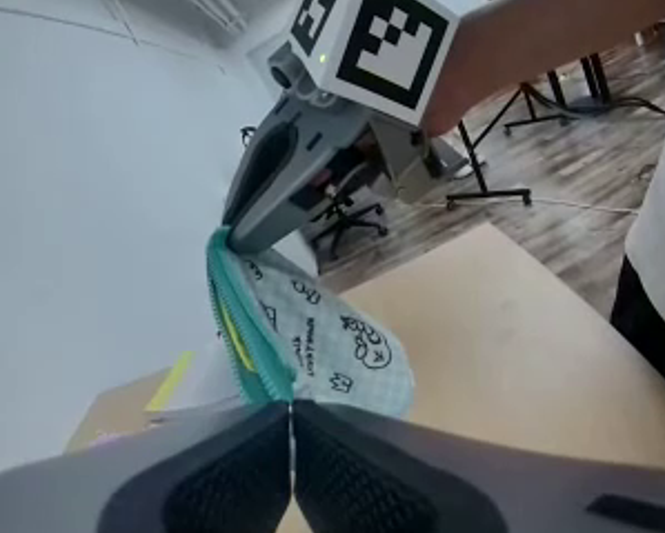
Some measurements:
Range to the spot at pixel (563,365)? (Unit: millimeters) approximately 305 mm
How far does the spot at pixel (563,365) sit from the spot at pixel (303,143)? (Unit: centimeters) approximately 32 cm
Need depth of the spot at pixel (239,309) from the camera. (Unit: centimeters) approximately 19 cm
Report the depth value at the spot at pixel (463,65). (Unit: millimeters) approximately 179 mm
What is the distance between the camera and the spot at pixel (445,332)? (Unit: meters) approximately 0.43 m
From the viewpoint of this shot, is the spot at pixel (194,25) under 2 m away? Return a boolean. false
